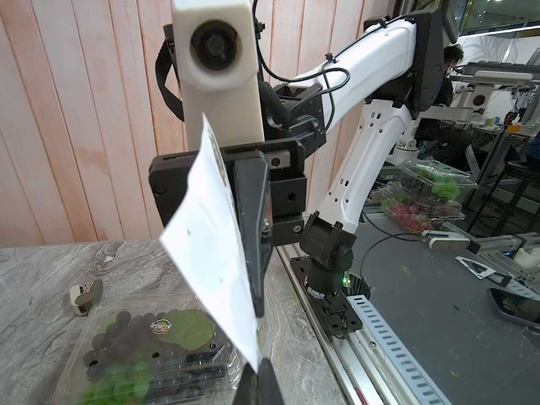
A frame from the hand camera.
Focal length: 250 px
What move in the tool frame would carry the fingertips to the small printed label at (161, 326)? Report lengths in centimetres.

left 12.1 cm / down 15.7 cm / forward 16.6 cm

